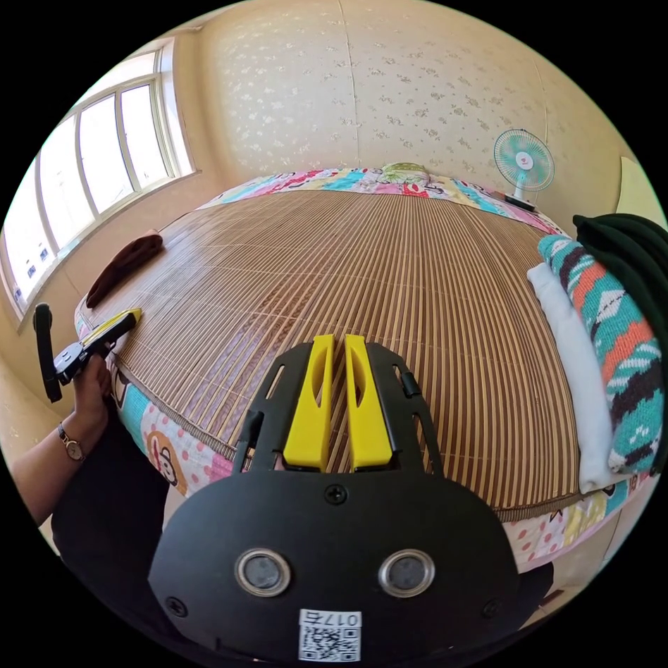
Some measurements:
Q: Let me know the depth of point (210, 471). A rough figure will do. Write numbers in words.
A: one hundred thirteen millimetres
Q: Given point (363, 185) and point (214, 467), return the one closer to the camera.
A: point (214, 467)
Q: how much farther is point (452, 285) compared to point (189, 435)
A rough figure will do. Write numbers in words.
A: ninety-seven millimetres
